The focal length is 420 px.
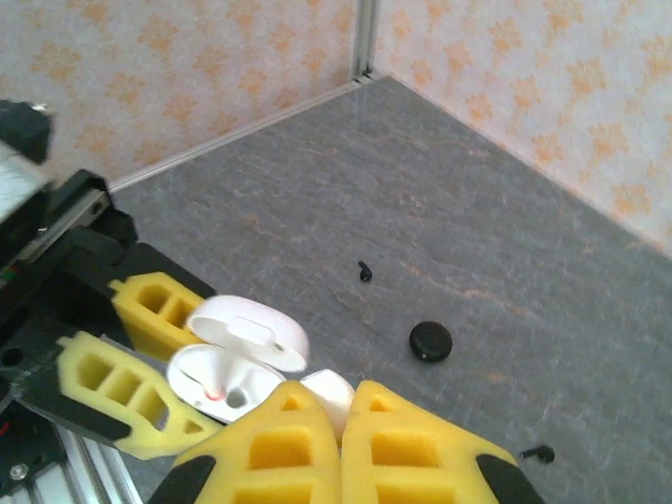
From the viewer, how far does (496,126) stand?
0.728 metres

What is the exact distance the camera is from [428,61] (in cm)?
77.9

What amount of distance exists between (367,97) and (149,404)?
2.496 feet

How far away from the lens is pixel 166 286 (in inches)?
6.39

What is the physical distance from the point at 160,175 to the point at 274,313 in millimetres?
580

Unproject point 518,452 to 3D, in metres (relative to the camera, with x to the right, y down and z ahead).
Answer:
(0.187, 0.206, 0.425)

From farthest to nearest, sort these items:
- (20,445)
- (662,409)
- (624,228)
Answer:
(624,228) > (662,409) > (20,445)

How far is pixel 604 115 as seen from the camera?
0.581m

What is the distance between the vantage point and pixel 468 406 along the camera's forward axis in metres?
0.452

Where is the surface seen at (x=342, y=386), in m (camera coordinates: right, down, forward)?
(0.001, 0.028, 0.088)

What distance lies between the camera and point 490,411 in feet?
1.475

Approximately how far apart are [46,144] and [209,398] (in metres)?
0.094

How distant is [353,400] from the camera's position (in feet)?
0.273

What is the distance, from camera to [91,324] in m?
0.180

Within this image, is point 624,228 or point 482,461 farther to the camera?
point 624,228

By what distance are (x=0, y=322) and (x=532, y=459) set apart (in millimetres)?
460

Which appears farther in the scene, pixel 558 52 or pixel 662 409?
pixel 558 52

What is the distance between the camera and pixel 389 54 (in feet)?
2.776

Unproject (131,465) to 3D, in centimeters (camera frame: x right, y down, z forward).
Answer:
(-19.9, 20.8, 40.9)

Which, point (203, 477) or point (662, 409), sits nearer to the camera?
point (203, 477)

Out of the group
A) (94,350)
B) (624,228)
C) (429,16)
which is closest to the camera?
(94,350)

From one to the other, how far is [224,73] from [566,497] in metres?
0.758

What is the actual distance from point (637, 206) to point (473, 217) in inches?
9.39
